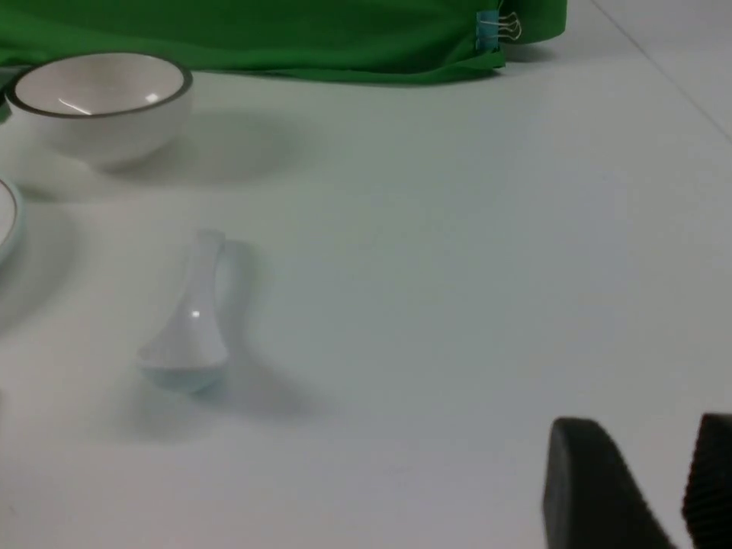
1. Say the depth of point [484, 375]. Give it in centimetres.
about 32.1 cm
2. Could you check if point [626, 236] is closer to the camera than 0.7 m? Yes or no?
yes
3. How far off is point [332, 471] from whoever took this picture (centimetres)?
about 27.7 cm
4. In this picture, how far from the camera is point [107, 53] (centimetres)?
about 49.3 cm
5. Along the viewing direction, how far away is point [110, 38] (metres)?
about 0.604 m
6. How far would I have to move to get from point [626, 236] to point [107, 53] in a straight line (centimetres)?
about 36.9 cm
